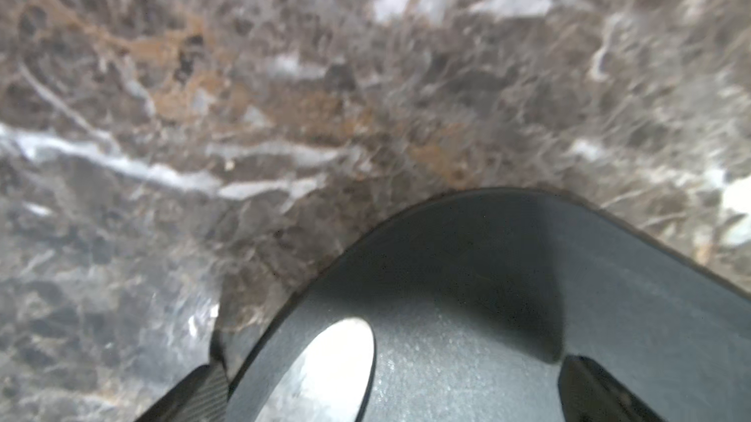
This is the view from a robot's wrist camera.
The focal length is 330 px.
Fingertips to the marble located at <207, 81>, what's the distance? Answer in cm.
Around 8.9 centimetres.
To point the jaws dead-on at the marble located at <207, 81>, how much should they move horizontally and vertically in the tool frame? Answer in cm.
4.4 centimetres to the left and 7.4 centimetres up.
